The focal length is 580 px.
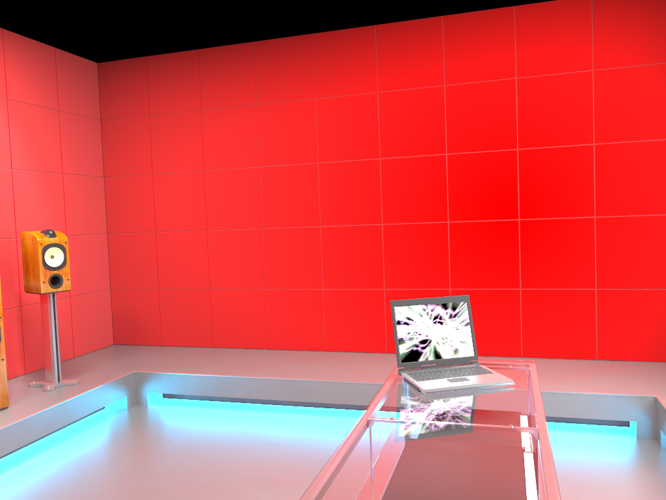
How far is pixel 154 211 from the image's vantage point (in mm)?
4994

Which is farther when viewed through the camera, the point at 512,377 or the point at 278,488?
the point at 278,488

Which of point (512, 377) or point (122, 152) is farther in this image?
point (122, 152)

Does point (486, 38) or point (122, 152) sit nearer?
point (486, 38)

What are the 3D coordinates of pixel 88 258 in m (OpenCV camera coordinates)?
(-2.08, 0.07, 4.90)

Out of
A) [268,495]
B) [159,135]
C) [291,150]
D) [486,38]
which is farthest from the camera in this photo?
[159,135]

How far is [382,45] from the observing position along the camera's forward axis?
4.33 meters

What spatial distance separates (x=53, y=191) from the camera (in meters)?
4.54

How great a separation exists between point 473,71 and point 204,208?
2.39 metres

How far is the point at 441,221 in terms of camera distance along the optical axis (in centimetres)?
429

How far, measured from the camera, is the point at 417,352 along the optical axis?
2253mm

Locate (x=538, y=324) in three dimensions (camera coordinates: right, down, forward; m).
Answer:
(1.48, 0.53, 4.13)

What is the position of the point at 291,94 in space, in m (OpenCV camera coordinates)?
(-0.33, -1.23, 4.57)

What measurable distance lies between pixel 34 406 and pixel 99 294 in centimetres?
168

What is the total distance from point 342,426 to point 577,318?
1.83 metres

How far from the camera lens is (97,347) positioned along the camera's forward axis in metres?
4.99

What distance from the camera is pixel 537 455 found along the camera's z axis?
146 cm

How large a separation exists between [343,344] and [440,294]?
0.87 metres

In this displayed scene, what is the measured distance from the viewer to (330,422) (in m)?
3.72

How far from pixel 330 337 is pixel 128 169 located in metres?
2.30

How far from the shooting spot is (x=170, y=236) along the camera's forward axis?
4.96m

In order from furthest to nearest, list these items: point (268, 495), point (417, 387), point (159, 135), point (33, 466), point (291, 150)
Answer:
point (159, 135) → point (291, 150) → point (33, 466) → point (268, 495) → point (417, 387)

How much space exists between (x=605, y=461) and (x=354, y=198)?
2445 mm
